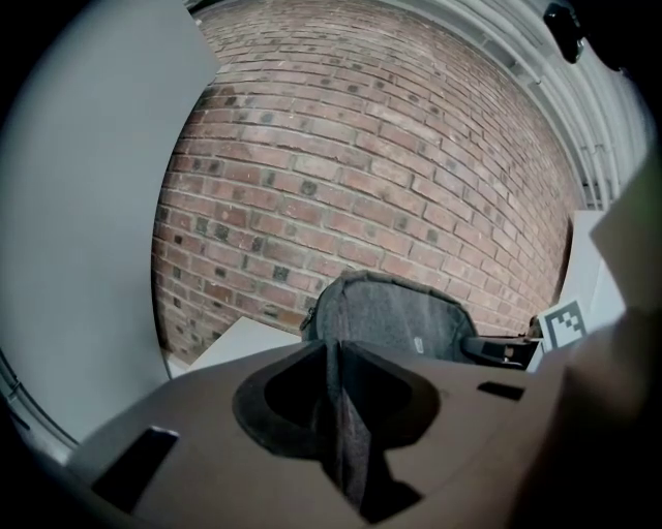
- how far away is the spot at pixel (357,121) from the camera in this shot
- 13.2 inches.
- What's the range from the camera to the spot at pixel (207,364)?
- 9.4 inches or so.
- Depth reading at the spot at pixel (214,144)?
- Maybe 13.1 inches.
- How distant is the spot at pixel (256,189) from the spot at pixel (357,121)?
- I'd say 13.1 inches.
- For this image, determine the depth of the spot at pixel (294,271).
- About 16.1 inches.
- Guess how far the spot at pixel (271,253) is from the lens.
- The spot at pixel (271,253) sits about 15.7 inches away.
